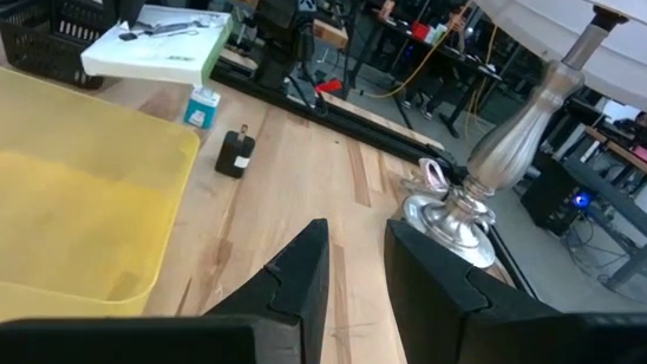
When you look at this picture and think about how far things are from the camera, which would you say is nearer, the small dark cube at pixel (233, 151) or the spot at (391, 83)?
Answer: It's the small dark cube at pixel (233, 151).
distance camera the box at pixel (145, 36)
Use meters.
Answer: Close to 0.295 metres.
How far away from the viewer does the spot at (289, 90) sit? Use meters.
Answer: It's about 0.647 metres away.
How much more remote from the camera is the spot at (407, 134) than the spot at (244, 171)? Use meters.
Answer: 0.347 metres behind.
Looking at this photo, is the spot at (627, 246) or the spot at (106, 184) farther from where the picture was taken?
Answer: My answer is the spot at (627, 246).
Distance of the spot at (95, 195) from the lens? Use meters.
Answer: Close to 0.314 metres.
